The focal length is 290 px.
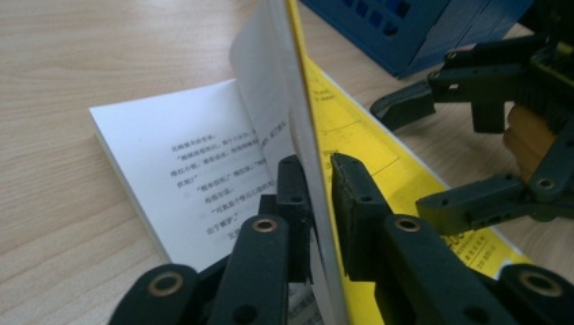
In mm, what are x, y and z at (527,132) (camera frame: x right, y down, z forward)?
(141, -18, 172)

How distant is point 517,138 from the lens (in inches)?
7.23

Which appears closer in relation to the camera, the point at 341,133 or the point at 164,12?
the point at 341,133

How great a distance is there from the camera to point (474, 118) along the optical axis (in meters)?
0.20

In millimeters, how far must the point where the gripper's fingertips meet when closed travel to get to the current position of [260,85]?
54

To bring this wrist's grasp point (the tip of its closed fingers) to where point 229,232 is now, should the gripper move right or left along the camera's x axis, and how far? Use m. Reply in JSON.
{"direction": "left", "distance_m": 0.036}

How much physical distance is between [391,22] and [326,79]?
89mm

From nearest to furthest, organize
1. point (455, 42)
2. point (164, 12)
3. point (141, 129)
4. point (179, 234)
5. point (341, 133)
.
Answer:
point (179, 234), point (141, 129), point (341, 133), point (164, 12), point (455, 42)

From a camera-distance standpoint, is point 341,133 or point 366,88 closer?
point 341,133

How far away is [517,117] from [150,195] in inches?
8.30

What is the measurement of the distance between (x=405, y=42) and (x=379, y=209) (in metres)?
0.21

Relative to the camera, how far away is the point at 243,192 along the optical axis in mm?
140

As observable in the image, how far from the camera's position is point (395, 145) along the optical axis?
7.39 inches

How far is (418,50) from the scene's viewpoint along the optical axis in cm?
23.8

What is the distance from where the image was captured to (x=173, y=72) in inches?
7.73

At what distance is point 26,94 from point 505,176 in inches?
9.67

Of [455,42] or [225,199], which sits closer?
[225,199]

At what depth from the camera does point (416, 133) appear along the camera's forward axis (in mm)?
220

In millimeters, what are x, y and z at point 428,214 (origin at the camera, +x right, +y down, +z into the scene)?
(66, 24, 137)

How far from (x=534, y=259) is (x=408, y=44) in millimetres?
175

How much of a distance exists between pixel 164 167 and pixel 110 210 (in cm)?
3.0

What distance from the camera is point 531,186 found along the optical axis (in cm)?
12.2

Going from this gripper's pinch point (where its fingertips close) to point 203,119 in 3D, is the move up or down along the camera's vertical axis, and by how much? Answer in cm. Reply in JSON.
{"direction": "up", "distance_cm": 3.1}

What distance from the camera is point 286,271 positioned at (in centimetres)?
5.6

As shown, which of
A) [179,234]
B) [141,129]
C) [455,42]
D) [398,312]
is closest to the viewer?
[398,312]

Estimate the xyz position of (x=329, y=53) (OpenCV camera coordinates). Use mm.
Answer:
(37, -96, 259)

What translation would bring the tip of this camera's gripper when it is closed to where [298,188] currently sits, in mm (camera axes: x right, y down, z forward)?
(-6, 0, -30)
